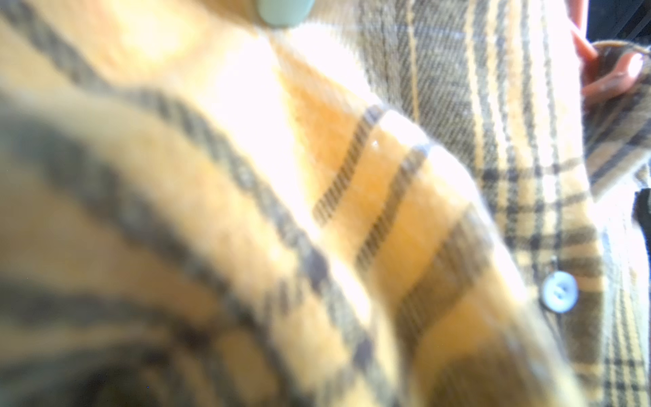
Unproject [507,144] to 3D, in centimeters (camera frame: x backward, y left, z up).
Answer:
(-7.7, -6.1, 1.9)

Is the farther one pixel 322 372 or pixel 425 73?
pixel 425 73

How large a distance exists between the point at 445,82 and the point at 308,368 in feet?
0.320

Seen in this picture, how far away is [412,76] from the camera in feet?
0.253

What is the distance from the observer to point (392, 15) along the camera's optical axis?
7.4 centimetres

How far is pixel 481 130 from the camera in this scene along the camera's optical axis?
7.4cm

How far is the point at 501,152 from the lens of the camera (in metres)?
0.074

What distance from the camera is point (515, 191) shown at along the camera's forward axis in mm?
79

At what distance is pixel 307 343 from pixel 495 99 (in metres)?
0.095

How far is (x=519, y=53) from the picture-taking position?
0.072 meters

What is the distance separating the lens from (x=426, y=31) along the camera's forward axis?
0.067m

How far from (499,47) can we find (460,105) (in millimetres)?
20

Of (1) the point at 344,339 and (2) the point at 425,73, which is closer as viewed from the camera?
(1) the point at 344,339

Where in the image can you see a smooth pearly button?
(560, 291)

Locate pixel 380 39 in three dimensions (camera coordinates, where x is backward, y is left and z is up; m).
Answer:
(-0.072, -0.017, 0.048)

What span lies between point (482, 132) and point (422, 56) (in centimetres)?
3.0

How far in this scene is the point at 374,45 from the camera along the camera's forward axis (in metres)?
0.072
